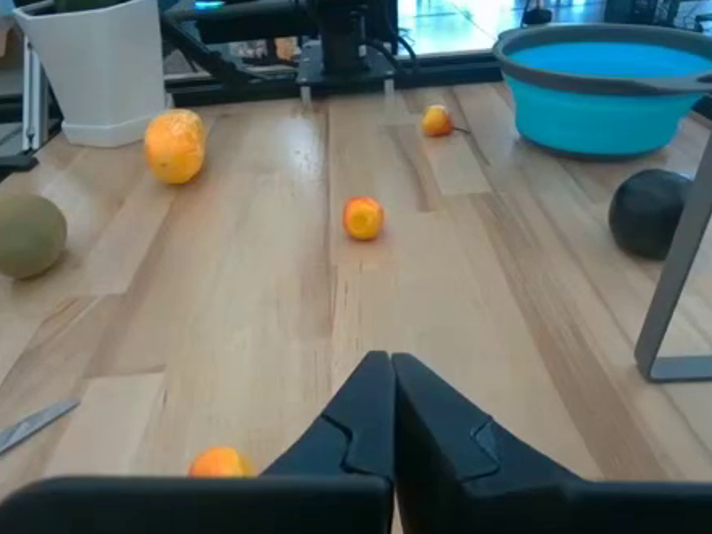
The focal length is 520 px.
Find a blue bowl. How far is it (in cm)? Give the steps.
Position in the image: (606, 81)
Edge pixels: (511, 90), (707, 90)
Size in the image = 707 - 511 = 196 px
Physical size ≈ 15.1 cm
Distance from the camera = focal length * physical size / size in the image = 520 * 15.1 / 196 = 40.1 cm
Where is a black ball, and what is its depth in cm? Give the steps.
Position in the image: (646, 206)
Edge pixels: (631, 254), (659, 170)
Size in the image = sqrt((659 - 631)^2 + (254 - 170)^2) = 89 px
Physical size ≈ 5.6 cm
Distance from the camera = focal length * physical size / size in the image = 520 * 5.6 / 89 = 32.7 cm
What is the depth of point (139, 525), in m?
0.034
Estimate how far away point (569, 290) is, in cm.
31.9
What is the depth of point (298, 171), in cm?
49.4
